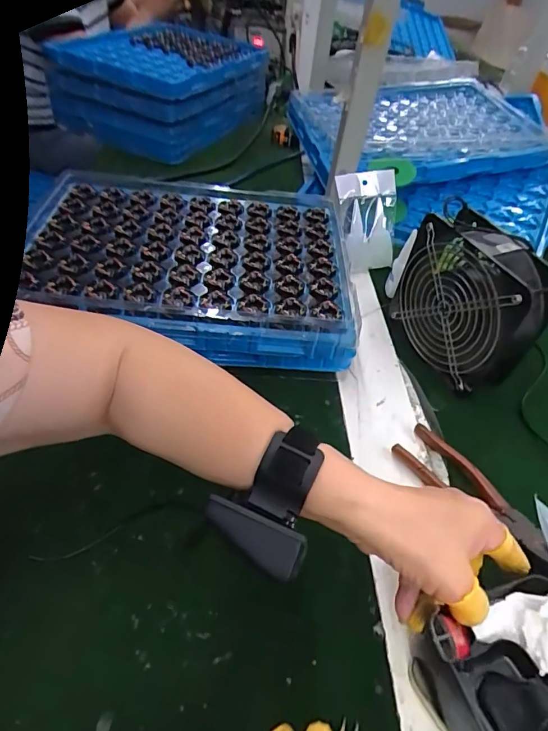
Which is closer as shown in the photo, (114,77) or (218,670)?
(218,670)

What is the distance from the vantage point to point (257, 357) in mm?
458

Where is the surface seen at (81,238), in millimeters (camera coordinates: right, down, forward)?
(-219, -144, 506)

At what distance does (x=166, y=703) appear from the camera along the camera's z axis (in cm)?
28.8

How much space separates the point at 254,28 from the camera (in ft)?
3.327

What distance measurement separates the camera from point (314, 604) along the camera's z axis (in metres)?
0.332

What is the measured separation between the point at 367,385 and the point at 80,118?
2.303 ft

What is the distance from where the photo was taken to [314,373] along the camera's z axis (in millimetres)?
480

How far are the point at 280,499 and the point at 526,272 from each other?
31.5cm

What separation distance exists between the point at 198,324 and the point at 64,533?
0.702 ft

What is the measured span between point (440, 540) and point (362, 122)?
0.656 m

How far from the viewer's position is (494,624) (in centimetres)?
29.5

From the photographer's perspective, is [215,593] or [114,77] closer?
[215,593]

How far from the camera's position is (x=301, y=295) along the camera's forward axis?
481 mm

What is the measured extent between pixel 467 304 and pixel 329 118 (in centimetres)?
45.0

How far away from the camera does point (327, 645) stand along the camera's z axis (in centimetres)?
31.6

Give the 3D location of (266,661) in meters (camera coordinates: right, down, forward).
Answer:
(-0.005, 0.203, 0.306)

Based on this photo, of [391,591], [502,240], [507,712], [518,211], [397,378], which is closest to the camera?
[507,712]

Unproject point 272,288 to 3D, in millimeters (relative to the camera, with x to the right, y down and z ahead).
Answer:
(-2, -83, 481)

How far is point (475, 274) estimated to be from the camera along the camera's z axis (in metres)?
0.437

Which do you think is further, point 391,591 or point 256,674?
point 391,591

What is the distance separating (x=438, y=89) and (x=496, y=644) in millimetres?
881

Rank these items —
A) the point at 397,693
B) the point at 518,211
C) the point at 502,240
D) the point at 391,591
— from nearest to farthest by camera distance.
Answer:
the point at 397,693
the point at 391,591
the point at 502,240
the point at 518,211
